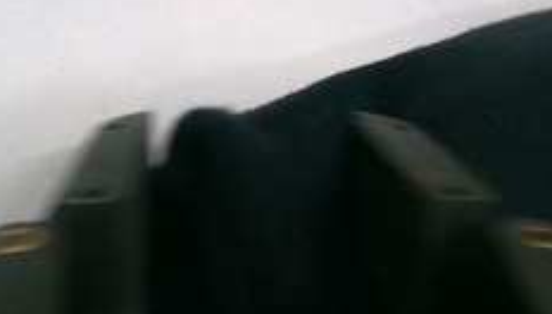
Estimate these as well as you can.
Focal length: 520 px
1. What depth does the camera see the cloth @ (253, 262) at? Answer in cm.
9.0 cm
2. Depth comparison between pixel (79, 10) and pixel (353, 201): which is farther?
Pixel (79, 10)
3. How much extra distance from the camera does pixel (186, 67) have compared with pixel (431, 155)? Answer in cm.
3.3 cm
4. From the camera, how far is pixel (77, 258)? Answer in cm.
7.1 cm
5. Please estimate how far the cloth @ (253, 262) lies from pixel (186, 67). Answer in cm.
5.8 cm
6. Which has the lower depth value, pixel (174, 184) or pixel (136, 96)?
Pixel (174, 184)
